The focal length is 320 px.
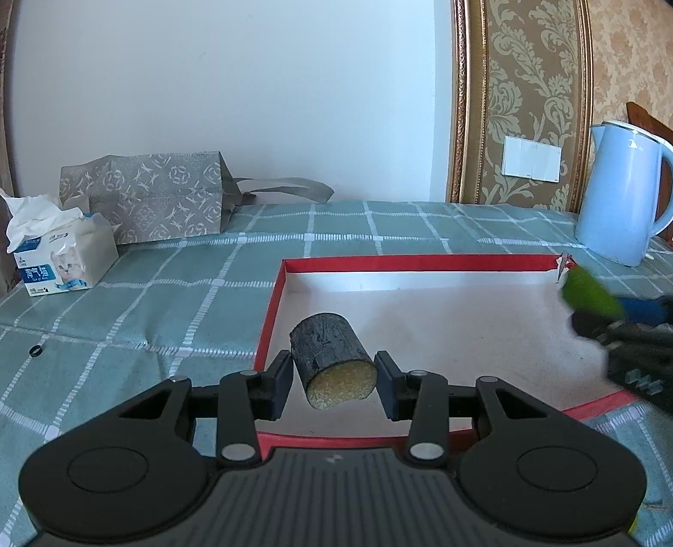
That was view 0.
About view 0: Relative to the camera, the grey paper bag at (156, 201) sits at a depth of 40.3cm.
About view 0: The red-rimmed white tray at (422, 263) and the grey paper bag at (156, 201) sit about 36.8cm from each other.
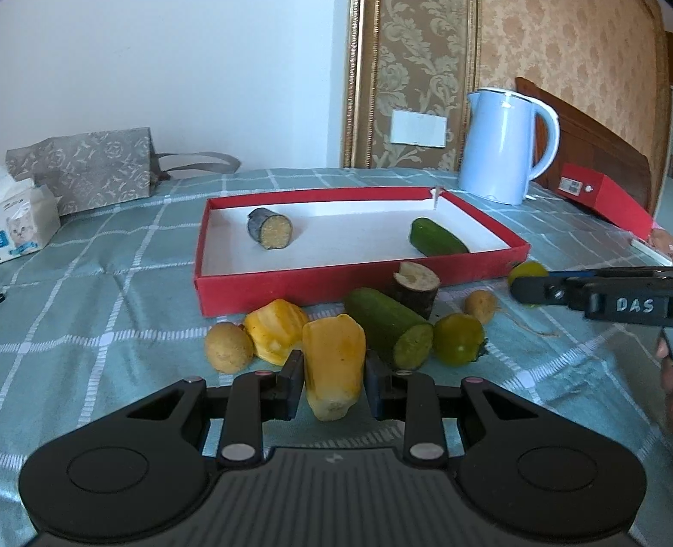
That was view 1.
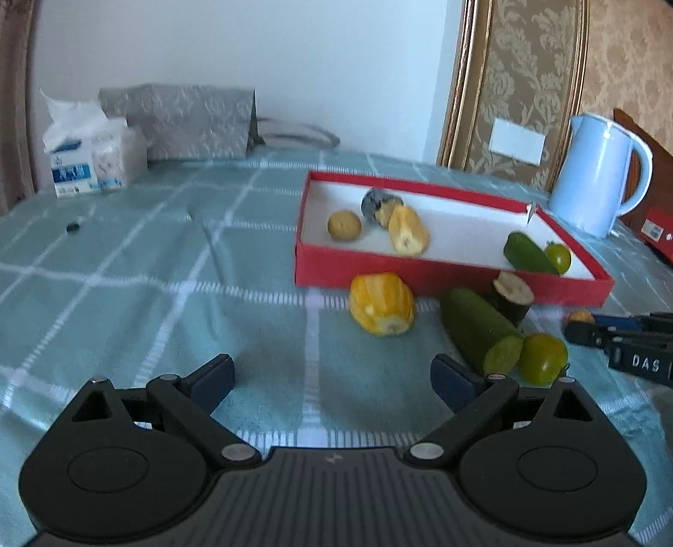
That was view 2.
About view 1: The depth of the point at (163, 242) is 32.2cm.
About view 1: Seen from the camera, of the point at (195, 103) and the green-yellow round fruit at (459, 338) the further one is the point at (195, 103).
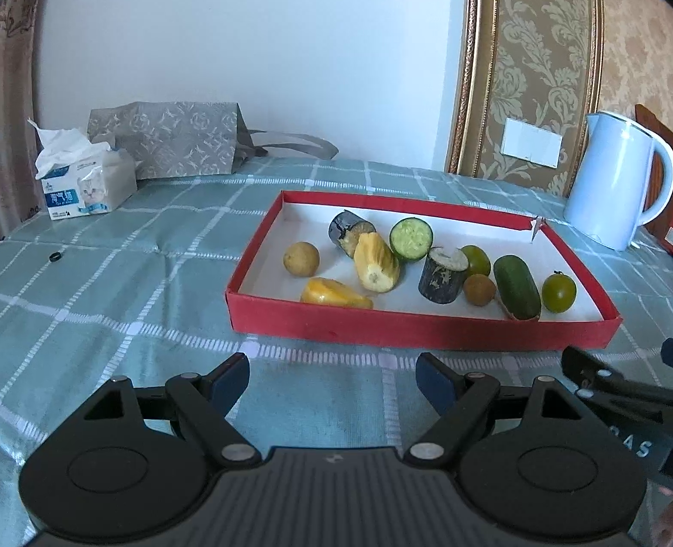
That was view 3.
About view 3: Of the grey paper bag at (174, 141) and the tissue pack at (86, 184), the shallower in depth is the tissue pack.
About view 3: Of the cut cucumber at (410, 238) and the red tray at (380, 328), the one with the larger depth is the cut cucumber.
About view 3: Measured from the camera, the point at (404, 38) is 59.7cm away.
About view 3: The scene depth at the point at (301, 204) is 34.6cm.
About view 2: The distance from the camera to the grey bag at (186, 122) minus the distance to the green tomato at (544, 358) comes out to 27.9cm.
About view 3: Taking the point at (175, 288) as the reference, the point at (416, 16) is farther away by 32.3cm.
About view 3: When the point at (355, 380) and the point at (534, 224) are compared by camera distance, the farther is the point at (534, 224).
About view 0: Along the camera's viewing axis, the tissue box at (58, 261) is 27.9cm out.
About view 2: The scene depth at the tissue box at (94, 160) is 31.7cm.
